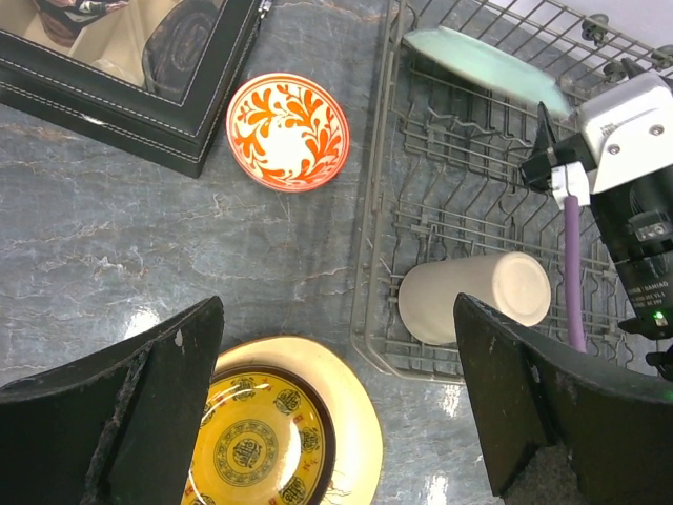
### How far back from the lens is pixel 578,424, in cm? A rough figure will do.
7 cm from the camera.

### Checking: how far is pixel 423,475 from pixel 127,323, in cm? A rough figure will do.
Somewhere around 33 cm.

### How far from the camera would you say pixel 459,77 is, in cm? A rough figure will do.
Depth: 53 cm.

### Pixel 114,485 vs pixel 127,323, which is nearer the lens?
Pretty sure it's pixel 114,485.

